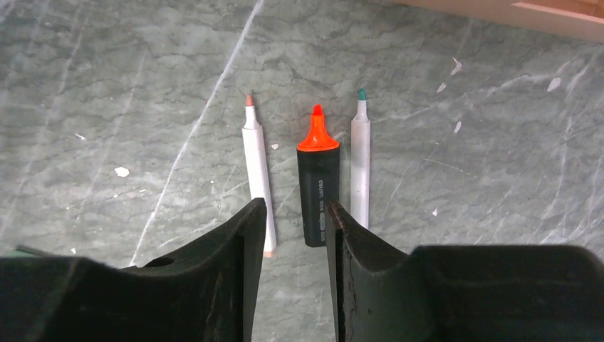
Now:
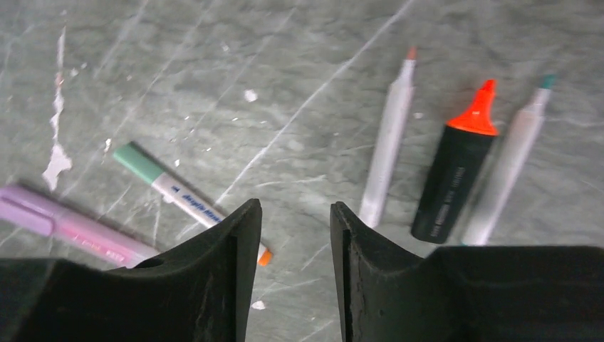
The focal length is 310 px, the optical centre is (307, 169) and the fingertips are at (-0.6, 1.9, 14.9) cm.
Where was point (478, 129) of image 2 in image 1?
[322, 146]
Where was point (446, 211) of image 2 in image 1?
[323, 218]
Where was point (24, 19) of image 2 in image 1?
out of view
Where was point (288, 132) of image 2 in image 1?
[169, 193]
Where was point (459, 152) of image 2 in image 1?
[314, 170]
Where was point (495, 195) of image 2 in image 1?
[358, 192]
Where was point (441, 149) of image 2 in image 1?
[300, 170]
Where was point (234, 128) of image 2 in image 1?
[118, 204]
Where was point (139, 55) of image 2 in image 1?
out of view
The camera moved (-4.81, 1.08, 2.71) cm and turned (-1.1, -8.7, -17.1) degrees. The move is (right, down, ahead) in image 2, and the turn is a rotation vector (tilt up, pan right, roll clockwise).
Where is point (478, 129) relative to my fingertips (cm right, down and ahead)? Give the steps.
Same point in image 1: (322, 146)
Lens distortion: small
Without the rotation = (322, 146) rotated by (1.1, 8.7, 17.1) degrees = (376, 152)
Disparity in x = 376 − 478 = -102 px
Pixels from centre = 376 − 307 = 69 px
Depth = (focal length × move right − pixels from centre × move ahead) ÷ disparity = (310 × (-4.81) − 69 × 2.71) ÷ (-102) = (-1491.1 − 186.99) ÷ (-102) = -1678.09 ÷ (-102) = 16.5 cm
Right of the camera = (x − centre x) × depth ÷ focal length = (478 − 307) × 16.5 ÷ 310 = 9.1 cm
Down from the camera = (y − centre y) × depth ÷ focal length = (129 − 169) × 16.5 ÷ 310 = -2.1 cm
Offset = (right, down, depth) − fingertips = (9.1, -2.1, 16.5) − (-0.6, 1.9, 14.9) = (9.7, -4.0, 1.6) cm
Would the fingertips close on that exact spot? no
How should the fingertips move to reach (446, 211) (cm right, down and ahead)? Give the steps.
Same point in image 1: (323, 218)
Lens distortion: small
Without the rotation = (323, 218) rotated by (1.1, 8.7, 17.1) degrees = (356, 222)
Disparity in x = 356 − 446 = -90 px
Pixels from centre = 356 − 307 = 49 px
Depth = (focal length × move right − pixels from centre × move ahead) ÷ disparity = (310 × (-4.81) − 49 × 2.71) ÷ (-90) = (-1491.1 − 132.79) ÷ (-90) = -1623.89 ÷ (-90) = 18.0 cm
Right of the camera = (x − centre x) × depth ÷ focal length = (446 − 307) × 18.0 ÷ 310 = 8.1 cm
Down from the camera = (y − centre y) × depth ÷ focal length = (211 − 169) × 18.0 ÷ 310 = 2.4 cm
Offset = (right, down, depth) − fingertips = (8.1, 2.4, 18.0) − (-0.6, 1.9, 14.9) = (8.7, 0.5, 3.1) cm
Would the fingertips close on that exact spot? no
